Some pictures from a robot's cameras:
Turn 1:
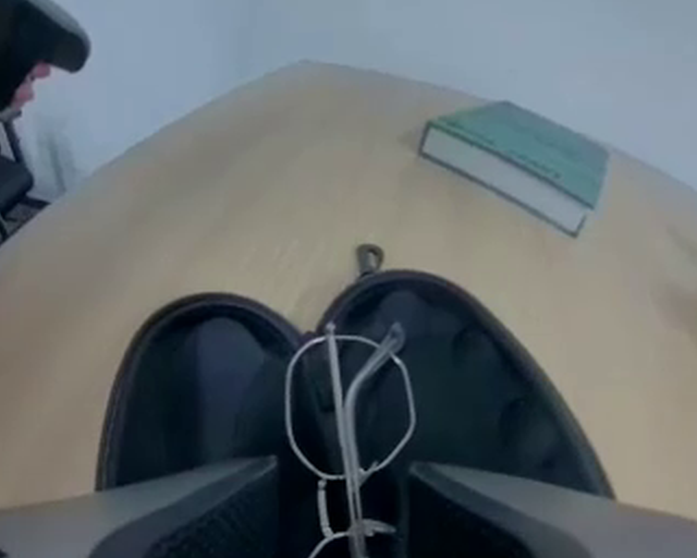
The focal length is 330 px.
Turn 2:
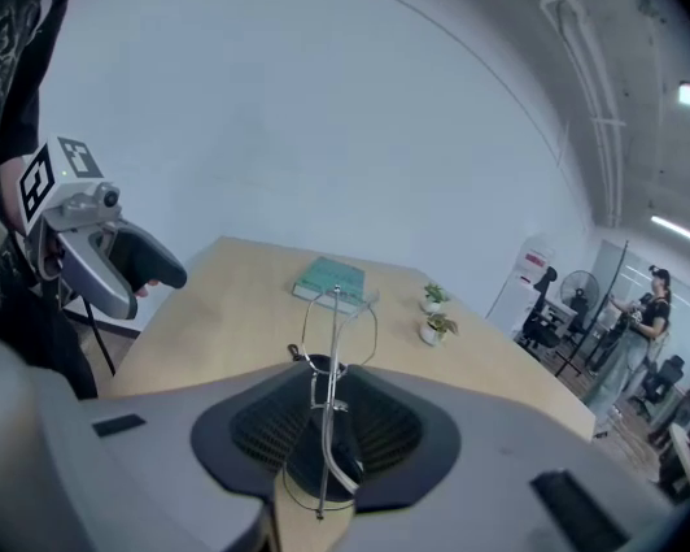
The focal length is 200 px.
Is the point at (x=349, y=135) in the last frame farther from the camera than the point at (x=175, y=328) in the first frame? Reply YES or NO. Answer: YES
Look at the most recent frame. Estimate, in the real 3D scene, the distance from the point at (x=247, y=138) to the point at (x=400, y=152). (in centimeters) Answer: ~69.3 cm
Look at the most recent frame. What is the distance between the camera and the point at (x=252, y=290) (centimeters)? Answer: ~43.1 cm
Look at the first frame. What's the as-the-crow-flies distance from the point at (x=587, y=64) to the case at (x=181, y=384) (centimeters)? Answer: ~83.8 cm
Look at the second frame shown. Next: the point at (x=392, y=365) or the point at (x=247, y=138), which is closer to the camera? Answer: the point at (x=392, y=365)
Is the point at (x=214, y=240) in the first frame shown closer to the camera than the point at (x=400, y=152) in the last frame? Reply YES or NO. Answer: YES
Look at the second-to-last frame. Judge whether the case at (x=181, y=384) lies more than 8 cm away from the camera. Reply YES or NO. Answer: YES
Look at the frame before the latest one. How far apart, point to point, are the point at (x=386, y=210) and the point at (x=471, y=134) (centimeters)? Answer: ~13.9 cm
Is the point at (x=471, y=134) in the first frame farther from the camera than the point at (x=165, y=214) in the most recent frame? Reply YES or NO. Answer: NO
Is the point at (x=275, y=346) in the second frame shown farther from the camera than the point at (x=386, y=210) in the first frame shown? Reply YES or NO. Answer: YES
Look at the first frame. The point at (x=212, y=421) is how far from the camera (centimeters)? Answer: ~11.2 cm
